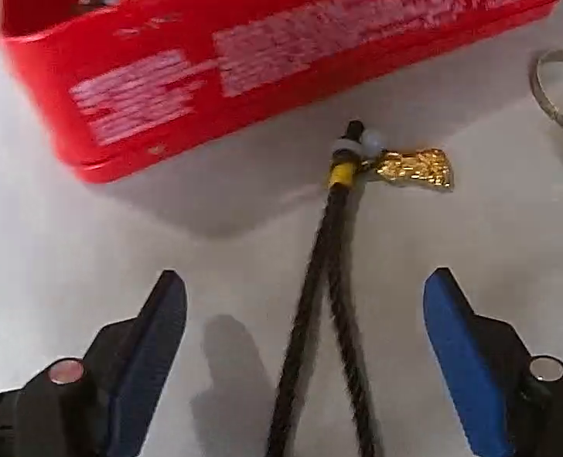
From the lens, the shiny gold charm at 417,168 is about 155 mm away.
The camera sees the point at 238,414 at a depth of 124 mm.
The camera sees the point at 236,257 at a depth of 146 mm.
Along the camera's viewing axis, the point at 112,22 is 107 mm out.
